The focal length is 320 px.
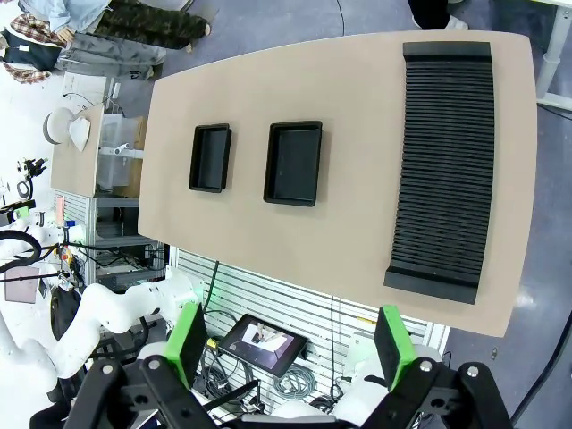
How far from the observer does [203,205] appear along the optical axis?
923mm

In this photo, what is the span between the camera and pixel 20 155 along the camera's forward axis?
7.865ft

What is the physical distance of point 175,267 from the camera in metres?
1.227

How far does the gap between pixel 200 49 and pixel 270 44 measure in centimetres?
73.3

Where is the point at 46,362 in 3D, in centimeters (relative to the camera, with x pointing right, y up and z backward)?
(-71.2, -41.9, -69.5)

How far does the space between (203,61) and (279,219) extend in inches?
78.44

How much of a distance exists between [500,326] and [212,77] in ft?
3.260

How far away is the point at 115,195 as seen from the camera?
7.140 feet

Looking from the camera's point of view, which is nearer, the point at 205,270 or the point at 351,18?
the point at 205,270

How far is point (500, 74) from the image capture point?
46.7 cm

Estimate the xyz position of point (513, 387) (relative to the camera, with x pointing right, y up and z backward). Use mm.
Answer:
(1117, -810, -1125)

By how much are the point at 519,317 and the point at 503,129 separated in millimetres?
1125

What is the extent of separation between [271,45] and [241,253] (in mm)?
1573

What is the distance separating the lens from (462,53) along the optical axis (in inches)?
18.68

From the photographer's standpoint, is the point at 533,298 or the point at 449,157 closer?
the point at 449,157

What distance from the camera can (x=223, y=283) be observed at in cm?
108.0

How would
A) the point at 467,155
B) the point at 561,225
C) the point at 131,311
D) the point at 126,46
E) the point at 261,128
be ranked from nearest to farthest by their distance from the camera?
the point at 467,155 → the point at 261,128 → the point at 131,311 → the point at 561,225 → the point at 126,46

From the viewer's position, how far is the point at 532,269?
3.659 ft

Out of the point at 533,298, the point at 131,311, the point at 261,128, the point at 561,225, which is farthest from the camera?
the point at 533,298

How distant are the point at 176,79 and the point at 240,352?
931mm

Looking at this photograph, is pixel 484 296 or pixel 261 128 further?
pixel 261 128

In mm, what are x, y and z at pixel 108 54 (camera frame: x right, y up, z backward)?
(-1410, 1331, -2026)

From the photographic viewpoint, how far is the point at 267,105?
0.783 metres
